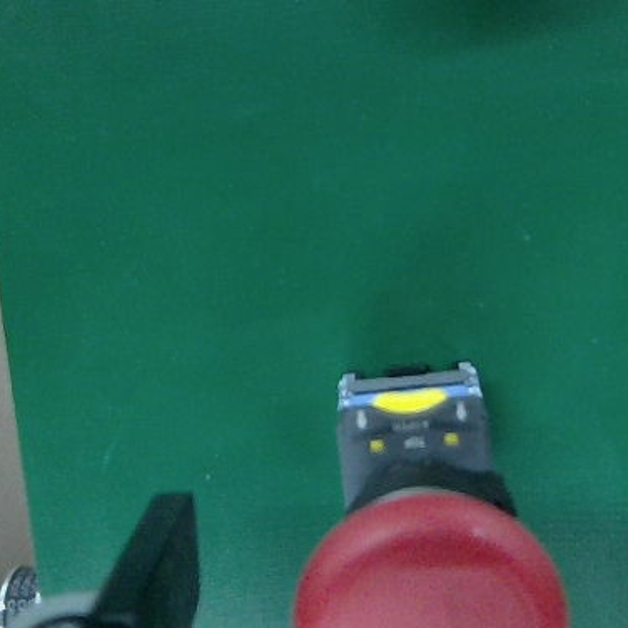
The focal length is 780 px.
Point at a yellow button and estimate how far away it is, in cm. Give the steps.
Location: (416, 401)
Edges: (373, 405), (446, 398)
Apparent span = √((446 - 373)² + (405 - 398)²) = 73 px
Real span ≈ 1.6 cm
Distance from the camera = focal length · real span / apparent span = 780 · 1.6 / 73 = 17.1 cm
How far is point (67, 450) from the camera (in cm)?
17.5
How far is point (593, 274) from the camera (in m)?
0.170
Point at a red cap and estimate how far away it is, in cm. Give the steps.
Location: (441, 560)
Edges: (309, 560), (550, 560)
Apparent span = 550 - 309 = 241 px
Real span ≈ 4.1 cm
Distance from the camera = focal length · real span / apparent span = 780 · 4.1 / 241 = 13.3 cm
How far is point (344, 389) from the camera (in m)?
0.170
